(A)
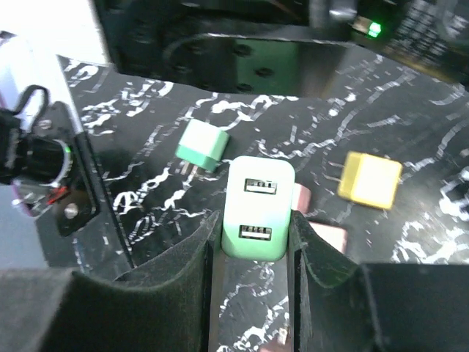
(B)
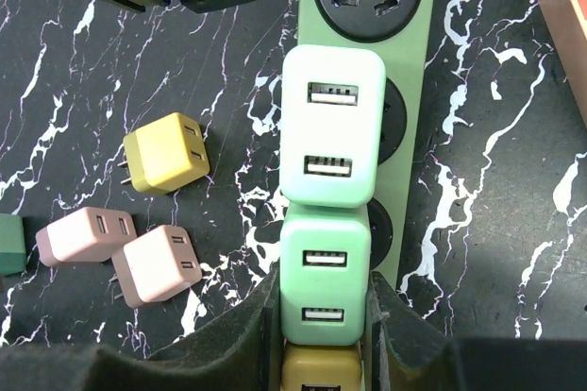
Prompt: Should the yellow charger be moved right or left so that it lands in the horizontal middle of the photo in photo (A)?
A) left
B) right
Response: A

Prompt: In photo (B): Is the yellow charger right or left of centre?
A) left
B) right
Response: A

